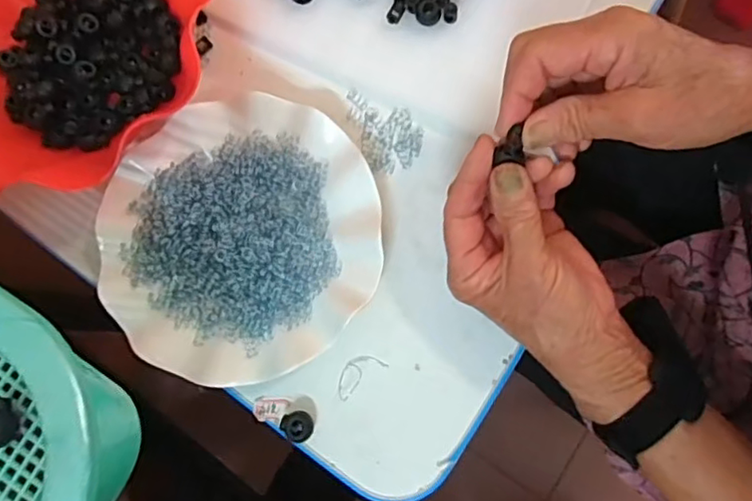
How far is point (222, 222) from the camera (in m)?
0.36
